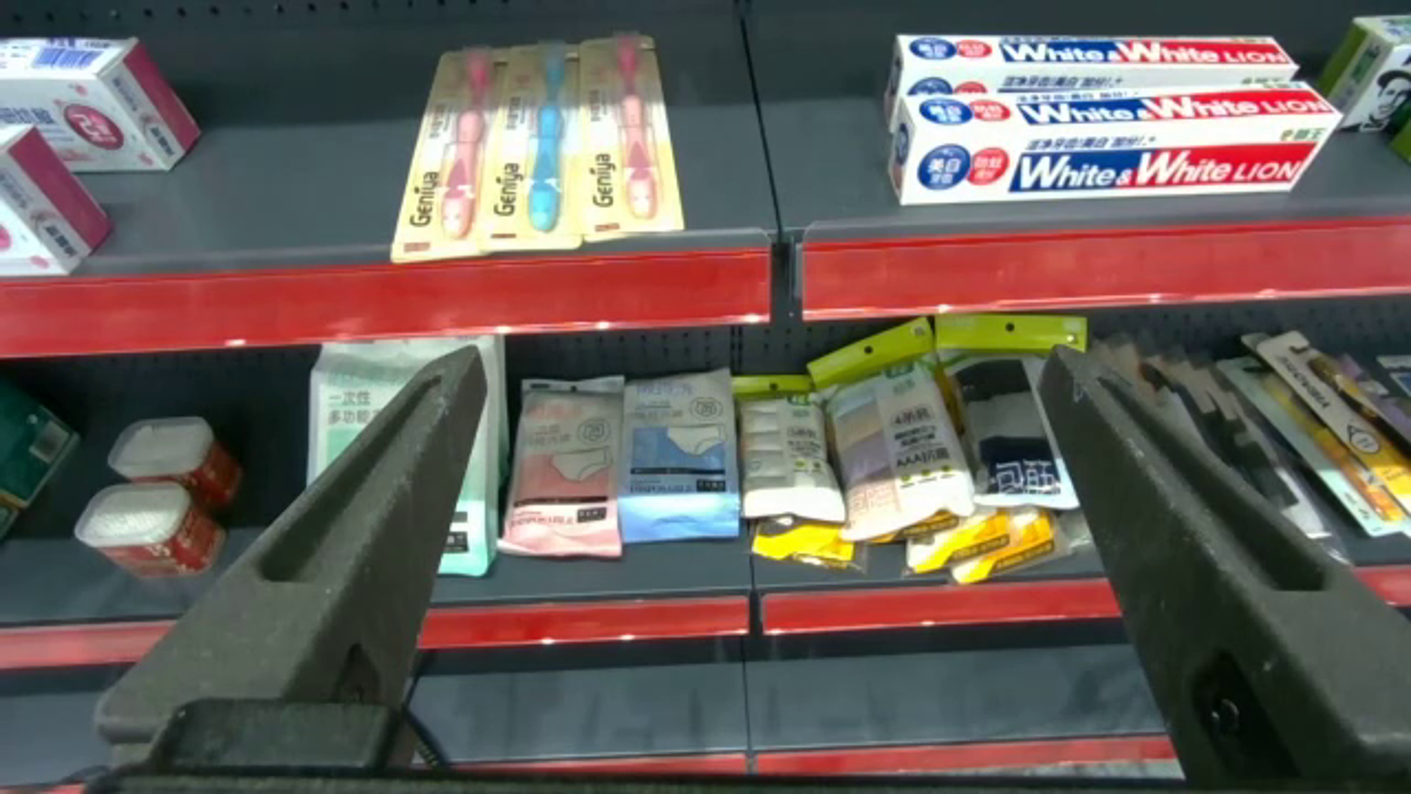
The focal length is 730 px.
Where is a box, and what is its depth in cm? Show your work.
Location: (1143, 142)
Opposite edges: (1113, 92), (1117, 195)
Apparent span = √((1117 - 1113)² + (195 - 92)²) = 103 px
True span ≈ 5.1 cm
Depth = focal length · true span / apparent span = 730 · 5.1 / 103 = 36.1 cm
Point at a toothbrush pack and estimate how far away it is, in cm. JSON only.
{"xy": [629, 195], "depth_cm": 38.4}
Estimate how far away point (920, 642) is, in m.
1.010
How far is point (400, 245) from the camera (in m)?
0.364
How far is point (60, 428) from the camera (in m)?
0.785
